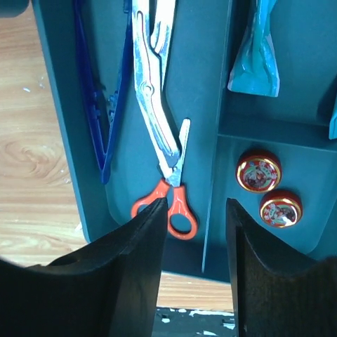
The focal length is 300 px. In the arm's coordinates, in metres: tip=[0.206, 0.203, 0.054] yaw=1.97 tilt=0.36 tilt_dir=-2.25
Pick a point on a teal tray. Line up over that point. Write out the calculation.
Teal tray: at (327, 176)
Where the gripper would land: (209, 166)
Error right in the image ≈ 0.067 m
Error up in the image ≈ 0.000 m
Image right, in the arm's axes = (cos(yaw), sin(yaw)) = (cos(1.97), sin(1.97)) = (-0.389, 0.921)
Image up, in the arm's axes = (-sin(yaw), cos(yaw)) = (-0.921, -0.389)
Move = error right × image right + error up × image up = 0.067 × (-0.389, 0.921) + 0.000 × (-0.921, -0.389) = (-0.026, 0.062) m
New position = tip + move = (0.206, 0.203) + (-0.026, 0.062) = (0.180, 0.265) m
Length of the move = √((-0.026)² + 0.062²) = 0.067 m
Lined up already (within 0.02 m)? 0.067 ≥ 0.02, so no
